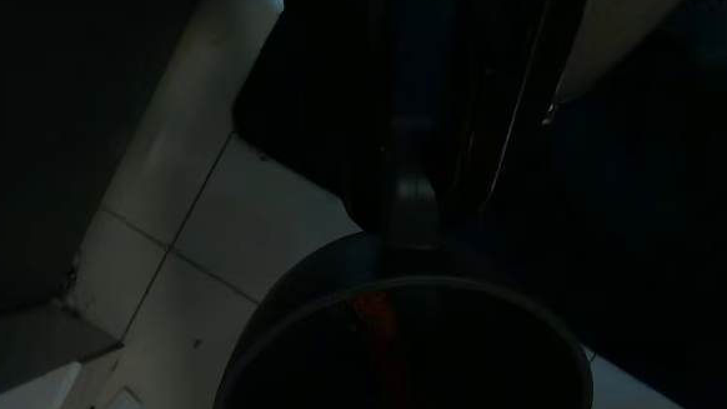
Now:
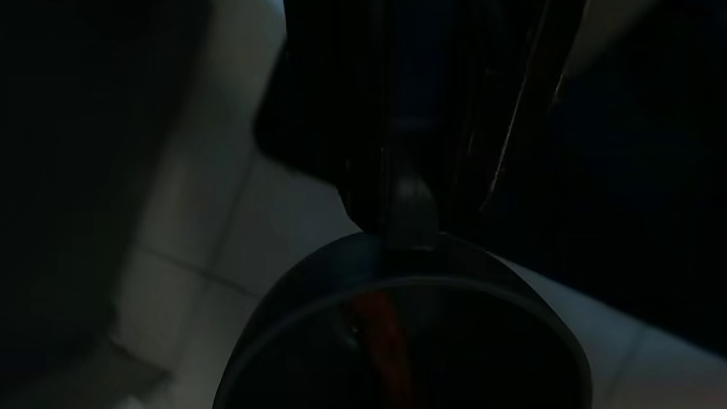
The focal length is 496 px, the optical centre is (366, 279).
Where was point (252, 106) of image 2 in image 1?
[235, 88]
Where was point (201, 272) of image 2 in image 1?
[164, 246]
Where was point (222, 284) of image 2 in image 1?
[183, 261]
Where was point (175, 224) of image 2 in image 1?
[144, 195]
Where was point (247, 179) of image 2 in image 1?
[221, 160]
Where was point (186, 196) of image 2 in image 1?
[158, 169]
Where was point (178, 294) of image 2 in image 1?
[137, 265]
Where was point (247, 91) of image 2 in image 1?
[231, 73]
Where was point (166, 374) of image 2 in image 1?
[119, 344]
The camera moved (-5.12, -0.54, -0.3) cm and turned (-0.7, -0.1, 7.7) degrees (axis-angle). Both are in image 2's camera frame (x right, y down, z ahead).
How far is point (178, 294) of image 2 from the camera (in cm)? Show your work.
Match in image 1: (137, 265)
Lens distortion: small
Corrected for the turn = (137, 265) rotated by (0.7, 0.1, -7.7) degrees = (138, 290)
Disparity in x = 138 - 178 = -40 px
Pixels from centre = 138 - 366 = -228 px
Depth = (focal length × move right - pixels from centre × move ahead) / disparity = (496 × (-5.12) - (-228) × (-0.3)) / (-40) = (-2539.52 - 68.4) / (-40) = -2607.92 / (-40) = 65.2 cm
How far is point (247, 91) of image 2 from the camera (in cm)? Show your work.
Match in image 1: (231, 73)
Lens distortion: small
Corrected for the turn = (231, 73) rotated by (0.7, 0.1, -7.7) degrees = (204, 86)
Disparity in x = 204 - 247 = -43 px
Pixels from centre = 204 - 366 = -162 px
Depth = (focal length × move right - pixels from centre × move ahead) / disparity = (496 × (-5.12) - (-162) × (-0.3)) / (-43) = (-2539.52 - 48.6) / (-43) = -2588.12 / (-43) = 60.2 cm
